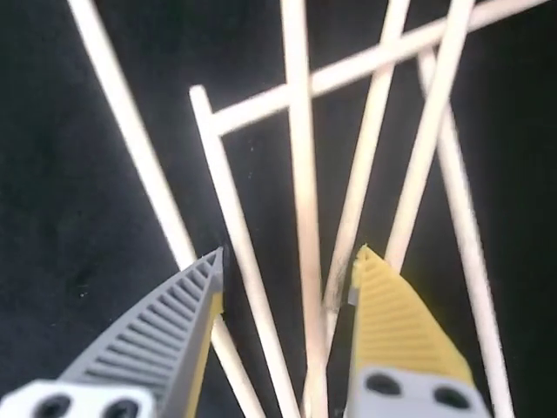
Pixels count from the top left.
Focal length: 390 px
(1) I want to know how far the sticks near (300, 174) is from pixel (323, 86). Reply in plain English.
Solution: From the sticks near (300, 174) to pixel (323, 86) it is 0.03 m.
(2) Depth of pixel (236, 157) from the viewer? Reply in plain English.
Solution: In camera coordinates, pixel (236, 157) has a depth of 0.12 m.
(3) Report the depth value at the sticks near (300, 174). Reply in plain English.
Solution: The sticks near (300, 174) has a depth from the camera of 0.12 m.
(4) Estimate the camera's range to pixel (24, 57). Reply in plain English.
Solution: The z-distance from the camera to pixel (24, 57) is 0.12 m.
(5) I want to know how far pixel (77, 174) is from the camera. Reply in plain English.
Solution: The distance between the lens and pixel (77, 174) is 0.12 m.
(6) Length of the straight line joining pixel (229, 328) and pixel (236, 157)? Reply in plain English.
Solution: The segment joining pixel (229, 328) and pixel (236, 157) has a length of 0.06 m.
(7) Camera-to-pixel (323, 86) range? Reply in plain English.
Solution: In camera coordinates, pixel (323, 86) has a depth of 0.12 m.
